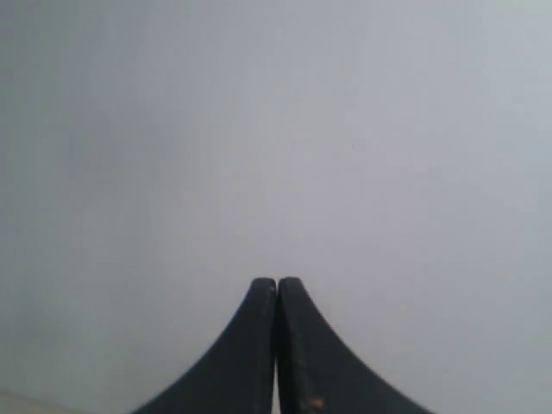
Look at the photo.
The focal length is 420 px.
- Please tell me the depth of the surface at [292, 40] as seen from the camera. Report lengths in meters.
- 0.445 meters
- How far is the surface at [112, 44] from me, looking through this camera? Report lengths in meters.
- 0.478 meters
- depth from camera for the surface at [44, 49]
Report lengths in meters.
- 0.490 meters
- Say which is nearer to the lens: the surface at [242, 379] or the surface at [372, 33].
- The surface at [242, 379]
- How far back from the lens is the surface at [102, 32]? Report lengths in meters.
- 0.479 meters
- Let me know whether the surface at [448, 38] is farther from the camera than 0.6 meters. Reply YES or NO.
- NO
